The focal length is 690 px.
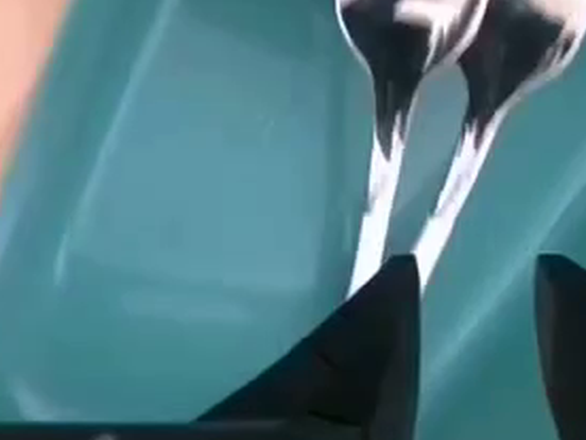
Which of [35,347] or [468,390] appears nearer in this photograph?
[35,347]

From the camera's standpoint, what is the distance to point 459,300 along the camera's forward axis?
0.627 ft

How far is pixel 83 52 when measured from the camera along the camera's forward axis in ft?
0.44

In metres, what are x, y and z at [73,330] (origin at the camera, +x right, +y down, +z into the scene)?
(-0.049, 0.025, 0.174)

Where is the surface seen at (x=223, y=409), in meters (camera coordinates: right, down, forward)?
(-0.006, 0.016, 0.064)

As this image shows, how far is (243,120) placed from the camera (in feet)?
0.48

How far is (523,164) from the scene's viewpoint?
0.17 metres

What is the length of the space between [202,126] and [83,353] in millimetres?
68

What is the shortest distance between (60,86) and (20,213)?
30mm

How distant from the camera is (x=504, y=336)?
0.630ft

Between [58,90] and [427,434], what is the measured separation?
136 mm

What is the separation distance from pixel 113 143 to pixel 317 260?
5.7cm

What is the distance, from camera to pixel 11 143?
0.475 feet

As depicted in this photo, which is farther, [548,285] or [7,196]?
[7,196]

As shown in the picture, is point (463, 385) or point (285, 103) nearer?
point (285, 103)

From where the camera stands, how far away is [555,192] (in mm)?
172

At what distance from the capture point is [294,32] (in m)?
0.14
